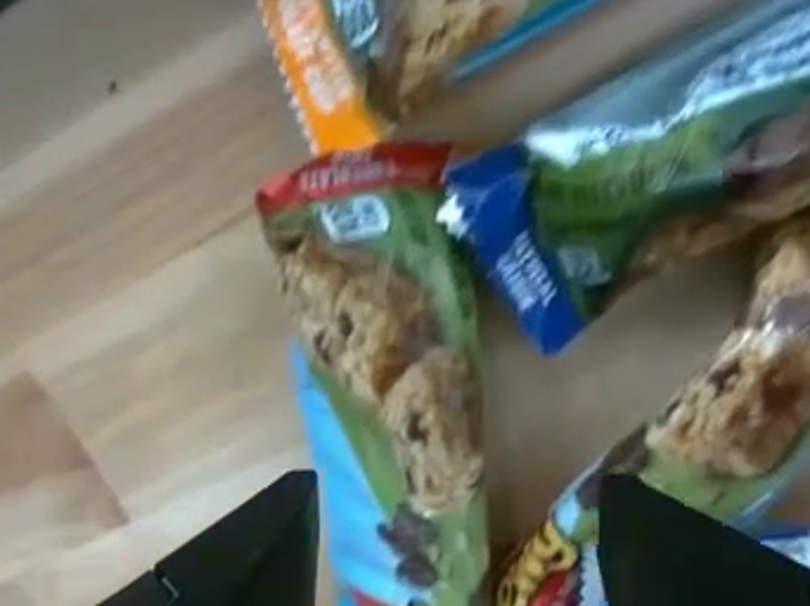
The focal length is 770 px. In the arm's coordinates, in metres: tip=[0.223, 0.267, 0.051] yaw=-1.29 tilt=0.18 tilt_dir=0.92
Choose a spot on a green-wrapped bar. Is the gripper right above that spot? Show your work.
Green-wrapped bar: at (382, 342)
Where the gripper would land: (461, 461)
Gap right in the image ≈ -0.013 m
Gap up in the image ≈ 0.020 m
Image right, in the arm's axes = (cos(yaw), sin(yaw)) = (cos(-1.29), sin(-1.29)) = (0.277, -0.961)
Image up, in the arm's axes = (-sin(yaw), cos(yaw)) = (0.961, 0.277)
Move = gap right × image right + gap up × image up = -0.013 × (0.277, -0.961) + 0.020 × (0.961, 0.277) = (0.016, 0.018) m
New position = tip + move = (0.223, 0.267) + (0.016, 0.018) = (0.239, 0.285) m
Distance to move = √(0.016² + 0.018²) = 0.024 m
Lined up (within 0.02 m)? 0.024 ≥ 0.02, so no
